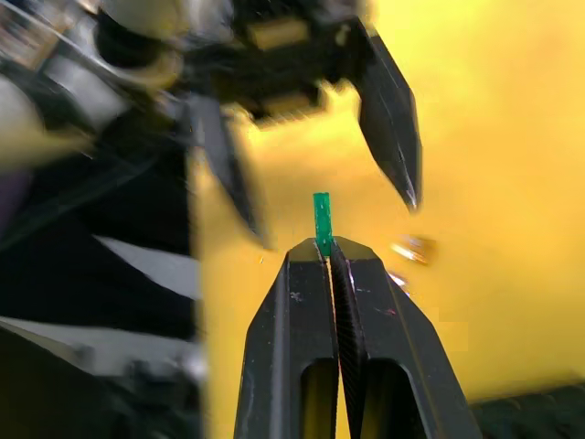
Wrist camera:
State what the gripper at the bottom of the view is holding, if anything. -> It is holding a small, thin green piece between its fingertips.
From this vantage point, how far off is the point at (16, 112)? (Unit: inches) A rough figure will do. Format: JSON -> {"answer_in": 10}
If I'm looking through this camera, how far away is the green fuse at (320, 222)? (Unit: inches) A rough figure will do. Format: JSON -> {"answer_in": 4}
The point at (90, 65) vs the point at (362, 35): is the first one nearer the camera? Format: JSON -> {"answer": false}
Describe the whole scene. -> Two dark robot grippers face each other over a bright yellow surface, one reaching up from the bottom of the view and the other coming in from the top with its jaws open. The left side is a blurry, cluttered area of dark and pale shapes beyond the yellow surface.
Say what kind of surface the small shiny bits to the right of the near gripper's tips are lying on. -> The small shiny bits are lying on a yellow surface.
